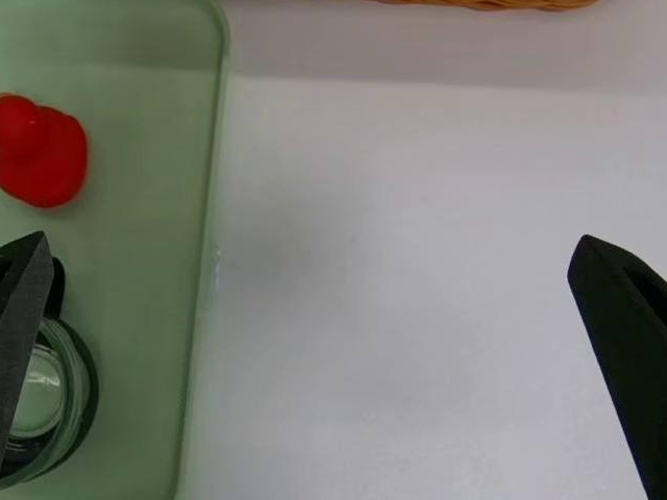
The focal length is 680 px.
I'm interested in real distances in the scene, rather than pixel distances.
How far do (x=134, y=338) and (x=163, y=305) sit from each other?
0.065 ft

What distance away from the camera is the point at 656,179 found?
334mm

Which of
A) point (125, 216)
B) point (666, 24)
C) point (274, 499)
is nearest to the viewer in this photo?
point (274, 499)

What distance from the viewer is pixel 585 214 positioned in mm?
329

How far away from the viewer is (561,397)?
311mm

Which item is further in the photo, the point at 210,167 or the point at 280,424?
the point at 210,167

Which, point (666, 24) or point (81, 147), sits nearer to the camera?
point (81, 147)

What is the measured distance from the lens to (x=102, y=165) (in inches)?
12.58

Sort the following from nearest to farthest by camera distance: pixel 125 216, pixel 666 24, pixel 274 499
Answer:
pixel 274 499 < pixel 125 216 < pixel 666 24

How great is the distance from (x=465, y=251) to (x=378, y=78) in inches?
3.69

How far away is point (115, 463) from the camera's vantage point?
29.2 centimetres

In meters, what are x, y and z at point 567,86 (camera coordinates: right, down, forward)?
(0.109, -0.077, 0.342)

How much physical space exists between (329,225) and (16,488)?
0.619 ft

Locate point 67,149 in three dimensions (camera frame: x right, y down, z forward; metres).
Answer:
(-0.121, -0.046, 0.297)

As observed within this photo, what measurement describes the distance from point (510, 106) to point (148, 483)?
244 mm

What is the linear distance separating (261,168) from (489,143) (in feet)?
0.356

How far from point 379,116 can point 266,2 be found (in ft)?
0.269

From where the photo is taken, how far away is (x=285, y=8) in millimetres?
343

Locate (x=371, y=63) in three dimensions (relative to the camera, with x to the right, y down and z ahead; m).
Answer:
(0.017, -0.091, 0.339)

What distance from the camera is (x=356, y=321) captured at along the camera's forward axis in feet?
1.026

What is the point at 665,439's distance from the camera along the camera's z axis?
0.293 feet

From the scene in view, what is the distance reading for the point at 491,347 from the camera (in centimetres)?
31.4

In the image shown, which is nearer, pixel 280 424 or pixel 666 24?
pixel 280 424
